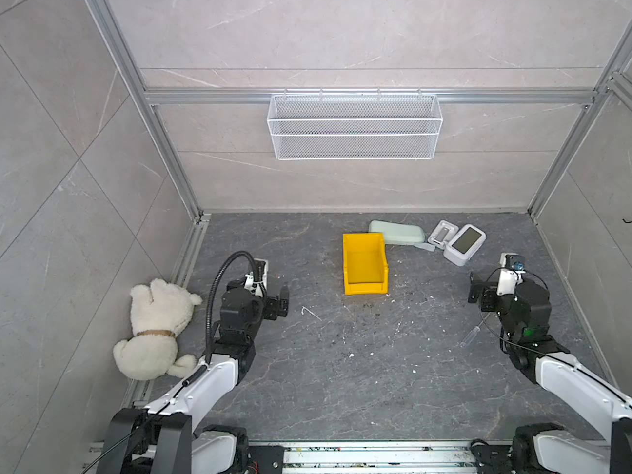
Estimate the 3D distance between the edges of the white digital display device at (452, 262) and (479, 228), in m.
0.16
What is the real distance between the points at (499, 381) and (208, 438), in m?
0.66
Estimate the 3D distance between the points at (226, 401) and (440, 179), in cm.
89.8
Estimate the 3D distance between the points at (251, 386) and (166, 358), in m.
0.21
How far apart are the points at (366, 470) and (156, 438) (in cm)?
47.1
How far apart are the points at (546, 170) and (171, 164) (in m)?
1.18
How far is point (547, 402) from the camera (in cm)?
83.5
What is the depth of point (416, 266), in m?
1.09
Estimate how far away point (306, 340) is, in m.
0.94
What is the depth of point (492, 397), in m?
0.85
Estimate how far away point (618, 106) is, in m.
0.90
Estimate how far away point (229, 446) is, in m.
0.63
